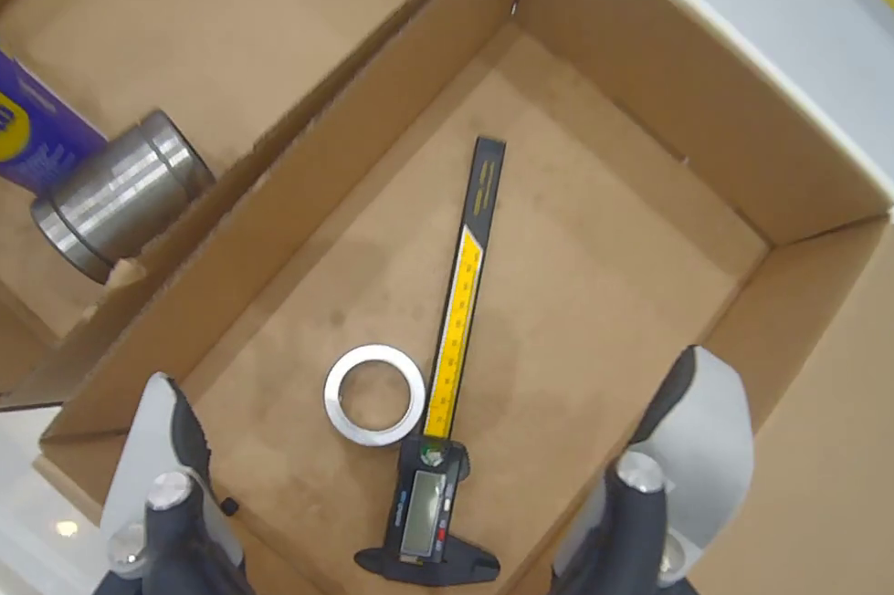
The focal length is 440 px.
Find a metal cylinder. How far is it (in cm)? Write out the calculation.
Position in the image: (121, 197)
Opposite edges: (58, 250), (188, 142)
Size in the image = sqrt((188 - 58)^2 + (250 - 142)^2) = 169 px
True size: about 7.0 cm
Depth = focal length * true size / size in the image = 440 * 7.0 / 169 = 18.2 cm
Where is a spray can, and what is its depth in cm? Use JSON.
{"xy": [4, 127], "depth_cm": 15.2}
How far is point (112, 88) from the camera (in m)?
0.226
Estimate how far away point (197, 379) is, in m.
0.222
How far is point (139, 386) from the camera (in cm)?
19.0
